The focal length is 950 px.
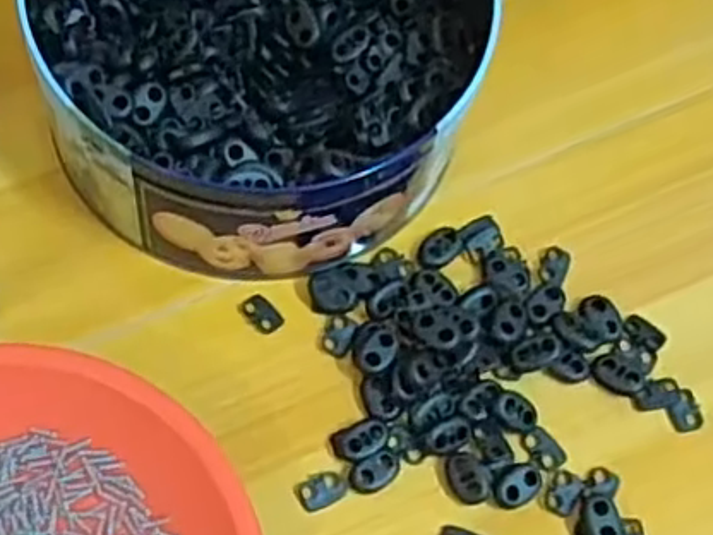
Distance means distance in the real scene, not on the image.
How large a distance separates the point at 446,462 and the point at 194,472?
0.103 m

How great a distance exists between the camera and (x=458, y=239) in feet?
1.411

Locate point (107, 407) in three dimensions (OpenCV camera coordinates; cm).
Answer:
(-9.9, 5.5, 36.4)

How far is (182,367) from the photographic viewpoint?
39.0 centimetres

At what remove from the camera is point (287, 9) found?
443mm

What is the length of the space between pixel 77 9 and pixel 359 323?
185 mm

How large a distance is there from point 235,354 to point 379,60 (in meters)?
0.143

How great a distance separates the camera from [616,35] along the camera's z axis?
1.641 feet

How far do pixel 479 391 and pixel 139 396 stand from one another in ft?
0.459

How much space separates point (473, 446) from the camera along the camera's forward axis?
1.278ft

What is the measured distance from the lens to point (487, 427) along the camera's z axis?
0.394 meters

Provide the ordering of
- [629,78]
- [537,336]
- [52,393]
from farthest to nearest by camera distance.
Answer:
[629,78], [537,336], [52,393]

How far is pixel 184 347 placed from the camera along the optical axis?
394mm

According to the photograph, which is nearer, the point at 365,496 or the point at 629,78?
the point at 365,496

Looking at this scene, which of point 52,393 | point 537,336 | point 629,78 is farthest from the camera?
point 629,78

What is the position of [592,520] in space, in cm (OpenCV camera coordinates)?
(9.2, 10.0, 38.0)

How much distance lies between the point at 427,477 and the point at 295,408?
6.0 cm

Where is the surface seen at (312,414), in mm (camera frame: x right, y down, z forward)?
(-18, 61, 391)

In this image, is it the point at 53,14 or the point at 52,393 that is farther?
the point at 53,14

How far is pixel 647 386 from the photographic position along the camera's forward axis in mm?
412

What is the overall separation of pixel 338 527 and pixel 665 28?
0.963ft

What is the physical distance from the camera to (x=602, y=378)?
41.2cm
